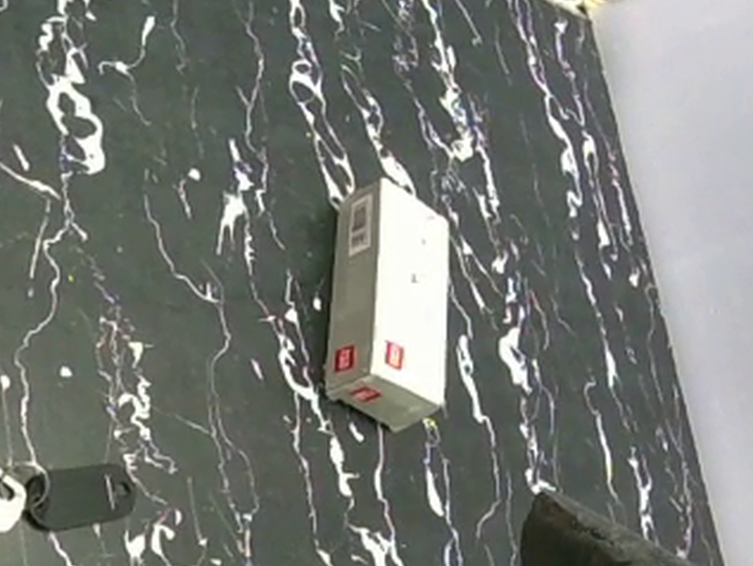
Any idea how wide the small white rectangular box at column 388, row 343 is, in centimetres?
5.9cm
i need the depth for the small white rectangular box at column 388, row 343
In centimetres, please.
44.7cm
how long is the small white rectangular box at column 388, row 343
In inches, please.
4.8in
